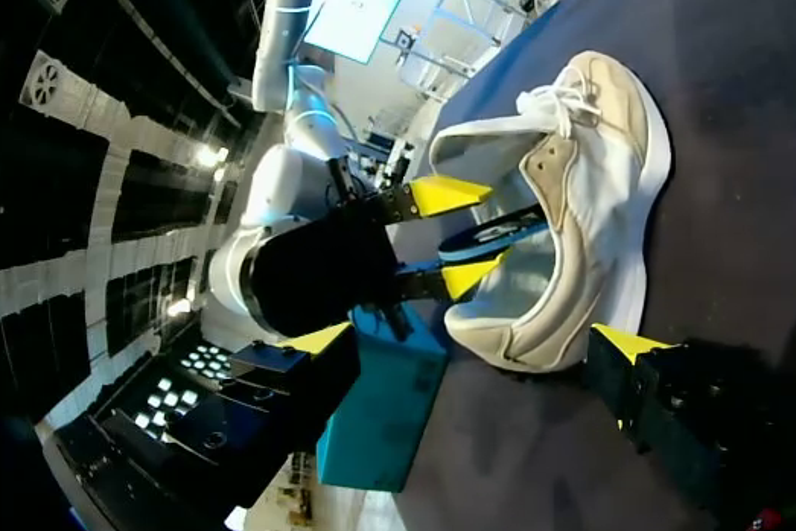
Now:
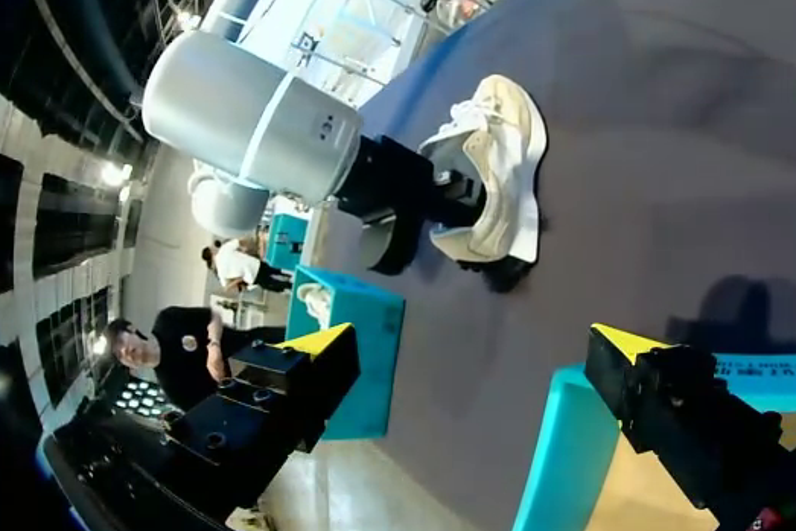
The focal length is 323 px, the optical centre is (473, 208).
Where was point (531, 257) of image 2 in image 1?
hidden
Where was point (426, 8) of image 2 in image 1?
[526, 7]
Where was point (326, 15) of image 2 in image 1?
[420, 12]
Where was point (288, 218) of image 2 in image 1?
hidden
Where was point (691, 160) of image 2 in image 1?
out of view
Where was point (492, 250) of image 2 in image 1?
[553, 358]
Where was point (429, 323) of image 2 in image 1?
[468, 397]
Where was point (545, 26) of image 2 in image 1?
out of view
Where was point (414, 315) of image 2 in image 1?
[455, 378]
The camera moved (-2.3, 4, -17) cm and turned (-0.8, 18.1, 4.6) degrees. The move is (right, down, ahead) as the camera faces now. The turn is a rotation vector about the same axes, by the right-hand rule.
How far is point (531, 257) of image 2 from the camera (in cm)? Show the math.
In image 1: hidden, so can't triangulate
Estimated depth ≈ 37.4 cm
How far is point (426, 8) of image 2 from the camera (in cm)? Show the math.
In image 1: (526, 7)
Lens distortion: too large to triangulate
Estimated depth ≈ 322.8 cm
